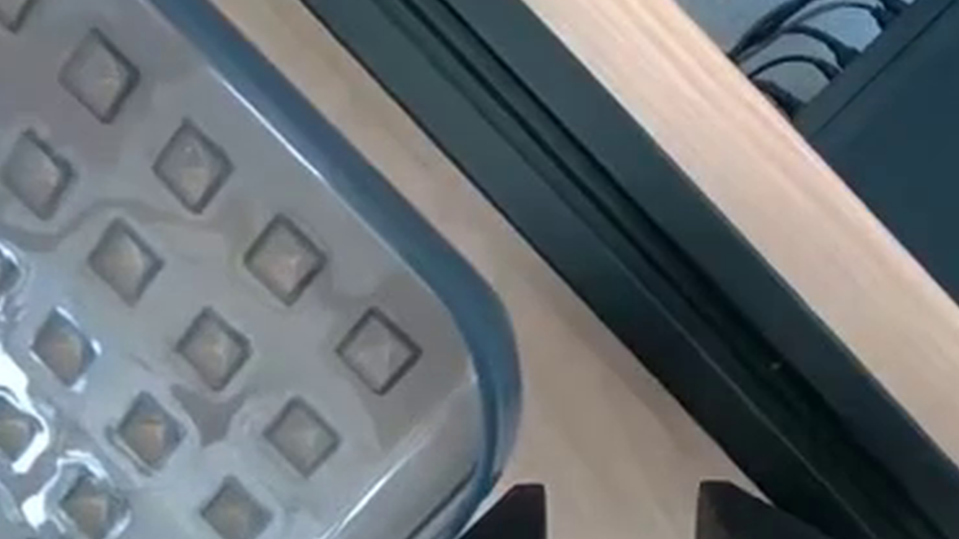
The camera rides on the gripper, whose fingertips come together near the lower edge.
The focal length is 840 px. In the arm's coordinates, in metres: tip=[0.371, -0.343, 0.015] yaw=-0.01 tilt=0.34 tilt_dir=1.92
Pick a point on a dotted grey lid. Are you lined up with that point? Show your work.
Dotted grey lid: at (115, 431)
Going straight down, the gripper lands at: (636, 500)
Gap right in the picture ≈ -0.075 m
Gap up in the picture ≈ 0.010 m
Picture right, in the arm's axes = (cos(yaw), sin(yaw)) = (cos(-0.01), sin(-0.01)) = (1.000, -0.010)
Picture up, in the arm's axes = (-sin(yaw), cos(yaw)) = (0.010, 1.000)
Move = gap right × picture right + gap up × picture up = -0.075 × (1.000, -0.010) + 0.010 × (0.010, 1.000) = (-0.075, 0.011) m
Target = tip + move = (0.371, -0.343) + (-0.075, 0.011) = (0.296, -0.332) m
Distance to move = √((-0.075)² + 0.011²) = 0.076 m
Lined up (within 0.02 m)? 0.076 ≥ 0.02, so no
